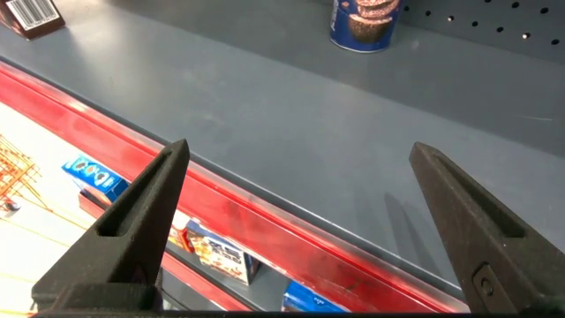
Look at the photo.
Input: How far away does the spot at pixel (473, 251) sit from the point where this was shot?
A. 3.8 cm B. 8.4 cm C. 18.3 cm D. 1.8 cm
Output: B
Input: How far does the spot at pixel (471, 238) sit from the spot at pixel (511, 178)?
A. 14.1 cm B. 8.9 cm C. 35.4 cm D. 22.3 cm
Output: A
Input: Tell me how far into the scene the spot at pixel (463, 133) sits, measured from the camera.
A. 21.7 cm B. 32.4 cm
Output: A
Input: nearer the camera? the spot at pixel (548, 265) or the spot at pixel (511, 178)
A. the spot at pixel (511, 178) B. the spot at pixel (548, 265)
Output: B
